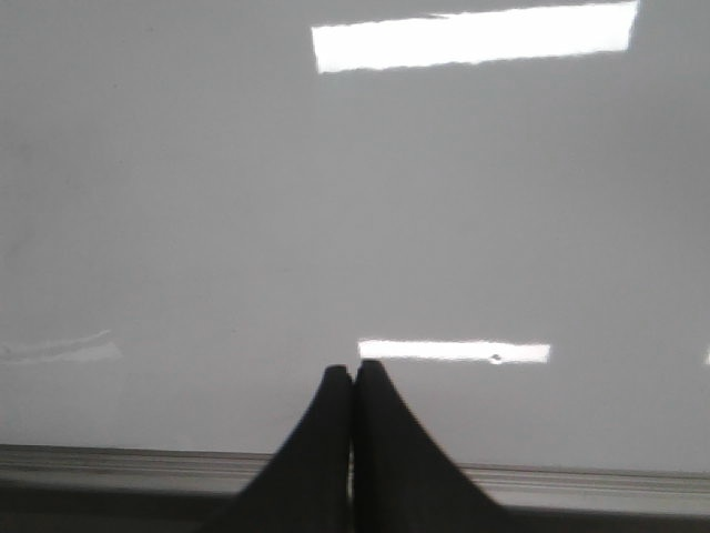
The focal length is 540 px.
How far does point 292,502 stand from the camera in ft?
0.221

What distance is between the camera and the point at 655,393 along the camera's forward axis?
0.251m

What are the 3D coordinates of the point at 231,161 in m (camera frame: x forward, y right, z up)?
(0.290, -0.068, 0.050)

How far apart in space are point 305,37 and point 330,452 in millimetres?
260

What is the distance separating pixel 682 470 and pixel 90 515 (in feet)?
0.947

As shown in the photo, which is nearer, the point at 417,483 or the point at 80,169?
the point at 417,483

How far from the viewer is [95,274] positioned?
29.1cm

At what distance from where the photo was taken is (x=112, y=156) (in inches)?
11.78

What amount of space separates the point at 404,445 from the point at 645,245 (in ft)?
0.735

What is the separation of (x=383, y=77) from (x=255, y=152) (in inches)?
3.07

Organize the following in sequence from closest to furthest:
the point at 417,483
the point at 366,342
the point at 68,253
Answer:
the point at 417,483
the point at 366,342
the point at 68,253

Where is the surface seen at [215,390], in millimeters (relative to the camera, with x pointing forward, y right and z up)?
(274, -72, -68)

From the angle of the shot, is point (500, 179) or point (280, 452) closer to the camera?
point (280, 452)

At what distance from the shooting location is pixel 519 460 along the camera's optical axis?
0.252 metres

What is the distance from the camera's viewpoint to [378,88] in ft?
0.935

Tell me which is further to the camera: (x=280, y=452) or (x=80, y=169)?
(x=80, y=169)

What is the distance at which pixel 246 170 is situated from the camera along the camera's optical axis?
0.947ft

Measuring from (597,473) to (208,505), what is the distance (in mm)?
185

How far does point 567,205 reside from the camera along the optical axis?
0.267 metres

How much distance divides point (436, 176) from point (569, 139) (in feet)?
0.221

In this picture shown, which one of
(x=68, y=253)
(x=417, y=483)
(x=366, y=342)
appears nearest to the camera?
(x=417, y=483)

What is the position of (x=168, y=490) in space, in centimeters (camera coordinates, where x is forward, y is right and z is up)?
(26.1, -9.1, -11.2)

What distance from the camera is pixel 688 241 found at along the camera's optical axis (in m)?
0.260
